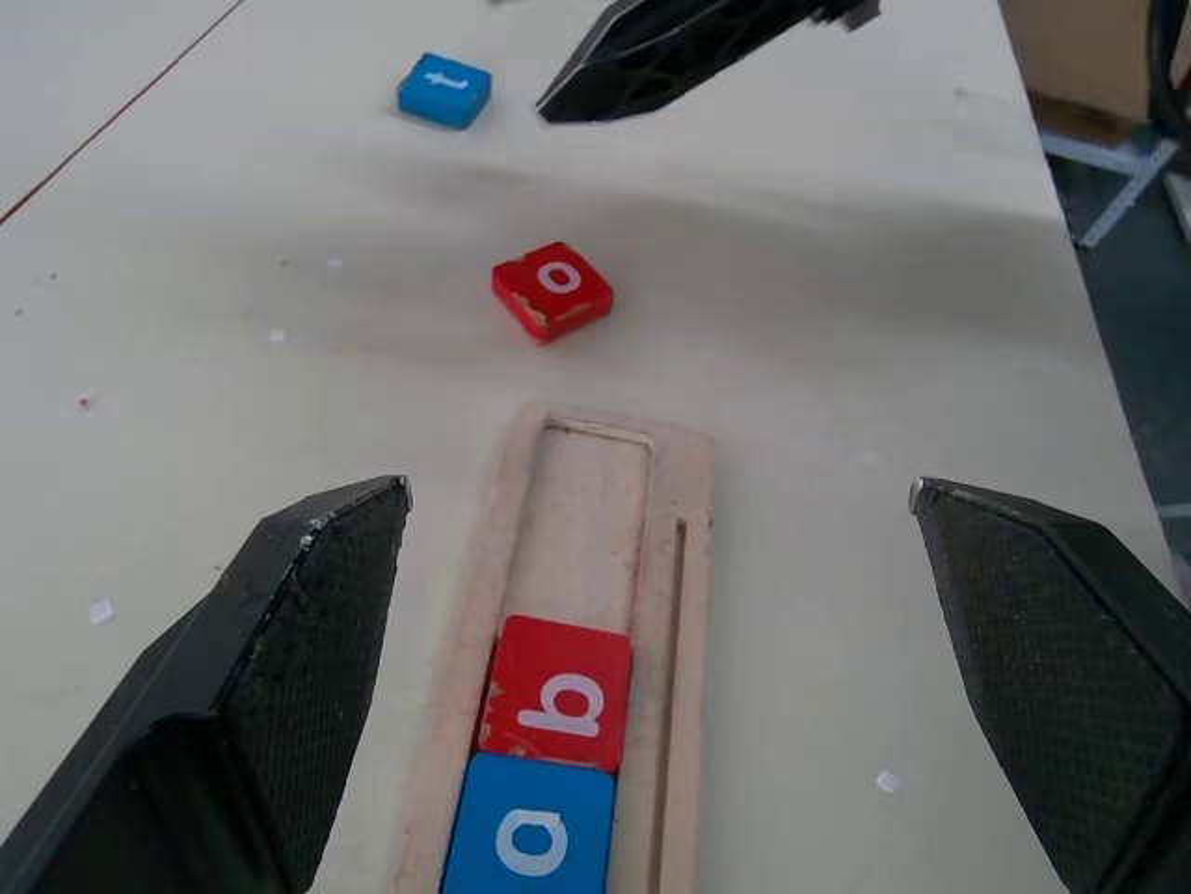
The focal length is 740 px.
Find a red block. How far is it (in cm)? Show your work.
Position in the image: (555, 706)
Endpoints: (489, 681), (625, 704)
Size in the image = sqrt((625 - 489)^2 + (704 - 681)^2) = 138 px
Physical size ≈ 3.1 cm
Depth = focal length * physical size / size in the image = 740 * 3.1 / 138 = 16.6 cm
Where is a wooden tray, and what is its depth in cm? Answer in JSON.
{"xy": [592, 539], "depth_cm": 19.7}
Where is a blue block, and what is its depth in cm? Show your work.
Position in the image: (535, 818)
Endpoints: (455, 822), (609, 841)
Size in the image = sqrt((609 - 455)^2 + (841 - 822)^2) = 155 px
Physical size ≈ 3.2 cm
Depth = focal length * physical size / size in the image = 740 * 3.2 / 155 = 15.3 cm
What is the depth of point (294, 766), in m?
0.07
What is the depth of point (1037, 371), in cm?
26.6
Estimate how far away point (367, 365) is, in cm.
21.3
